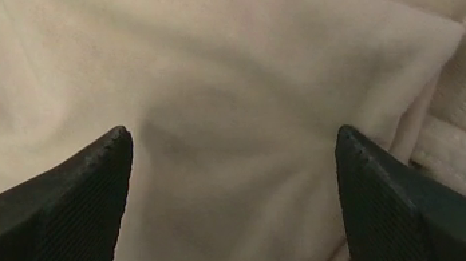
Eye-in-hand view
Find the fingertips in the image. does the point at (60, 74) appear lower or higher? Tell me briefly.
In the image, the point at (60, 74) appears higher than the fingertips.

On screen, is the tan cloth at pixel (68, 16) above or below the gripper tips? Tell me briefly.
The tan cloth at pixel (68, 16) appears above the gripper tips in the photo.

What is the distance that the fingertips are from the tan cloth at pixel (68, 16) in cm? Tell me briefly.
The fingertips are 6.7 centimetres from the tan cloth at pixel (68, 16).

